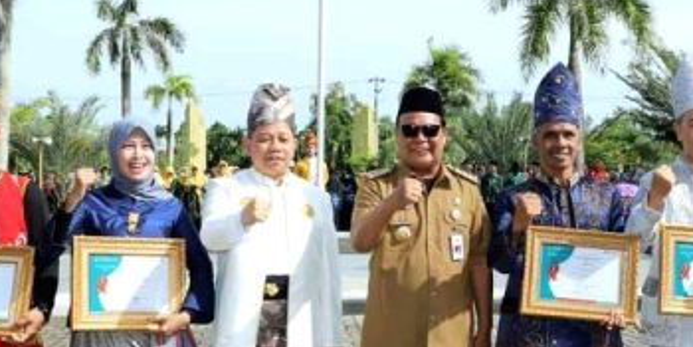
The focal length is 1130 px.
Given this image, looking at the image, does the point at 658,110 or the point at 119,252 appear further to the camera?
the point at 658,110

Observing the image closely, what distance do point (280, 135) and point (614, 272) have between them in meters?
1.46

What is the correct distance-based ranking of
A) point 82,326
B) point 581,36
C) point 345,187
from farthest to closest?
point 345,187 > point 581,36 > point 82,326

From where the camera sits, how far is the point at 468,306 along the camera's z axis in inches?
181

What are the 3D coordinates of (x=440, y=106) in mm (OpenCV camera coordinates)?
(387, -277, 4617)

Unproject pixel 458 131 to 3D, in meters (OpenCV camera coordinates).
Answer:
(4.49, -1.66, 45.00)

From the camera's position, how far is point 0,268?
15.1ft

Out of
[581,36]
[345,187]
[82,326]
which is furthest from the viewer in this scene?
[345,187]

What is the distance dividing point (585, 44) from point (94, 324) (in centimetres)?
2123

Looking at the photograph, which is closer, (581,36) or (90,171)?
(90,171)

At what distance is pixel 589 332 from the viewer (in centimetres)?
458

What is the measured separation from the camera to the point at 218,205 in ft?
15.1

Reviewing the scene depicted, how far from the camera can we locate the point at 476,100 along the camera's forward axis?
46958 millimetres

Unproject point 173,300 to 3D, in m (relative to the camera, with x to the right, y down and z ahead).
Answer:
(-0.71, 0.52, 4.68)

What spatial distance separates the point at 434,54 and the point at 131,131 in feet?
144

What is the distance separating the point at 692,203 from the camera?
4.73 m

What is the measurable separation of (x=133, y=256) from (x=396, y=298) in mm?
1085

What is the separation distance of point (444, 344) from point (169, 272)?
3.82ft

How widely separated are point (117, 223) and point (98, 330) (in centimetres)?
45

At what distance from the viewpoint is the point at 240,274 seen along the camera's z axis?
4601mm

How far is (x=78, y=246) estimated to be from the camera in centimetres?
452

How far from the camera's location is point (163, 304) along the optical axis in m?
4.66

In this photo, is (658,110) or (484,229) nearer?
(484,229)
